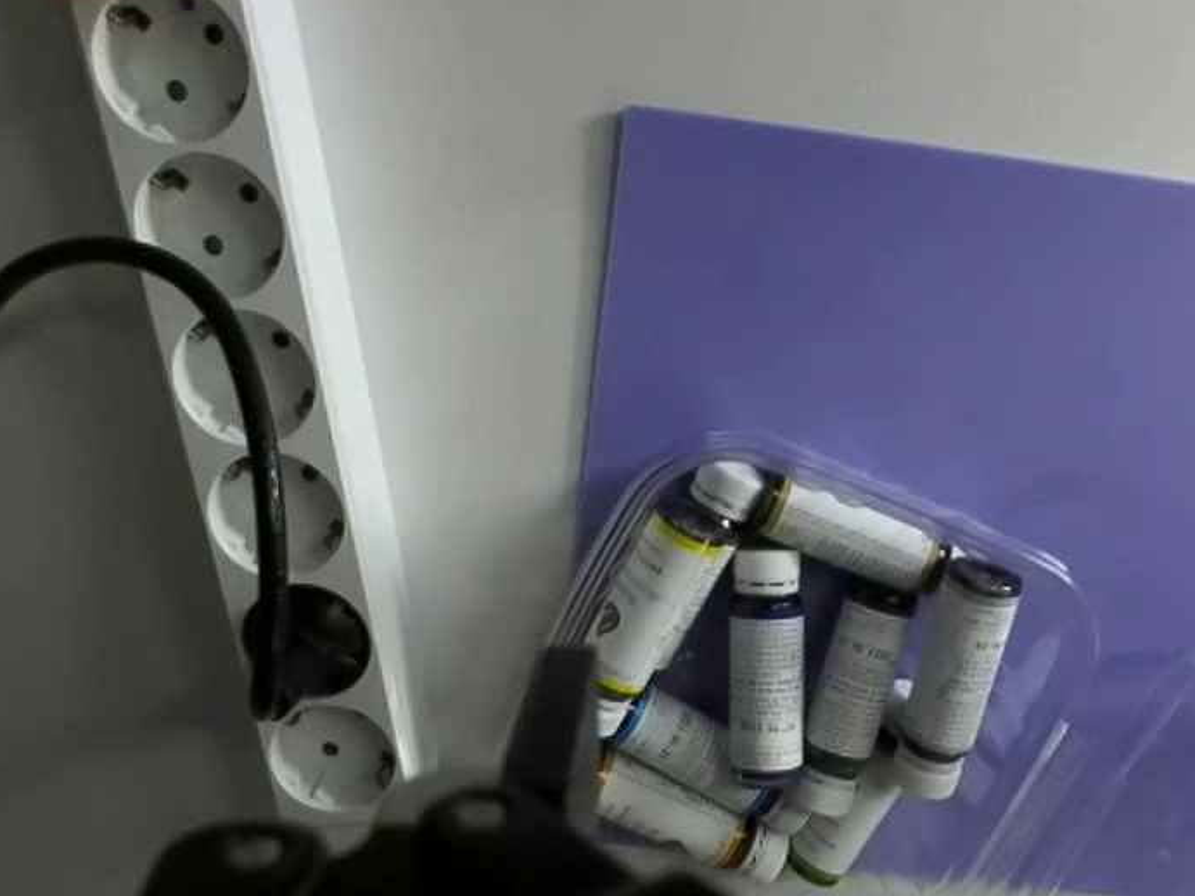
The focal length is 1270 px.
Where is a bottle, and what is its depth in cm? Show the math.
Location: (765, 569)
Edges: (766, 547), (766, 784)
Size in pixels = 784 - 547 = 237 px
Actual size ≈ 7.7 cm
Distance from the camera = focal length × actual size / size in pixels = 1270 × 7.7 / 237 = 41.3 cm
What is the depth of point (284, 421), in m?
0.375
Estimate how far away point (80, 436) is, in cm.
40.6
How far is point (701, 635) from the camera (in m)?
0.436
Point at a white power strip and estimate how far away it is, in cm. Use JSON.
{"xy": [189, 33], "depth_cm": 33.5}
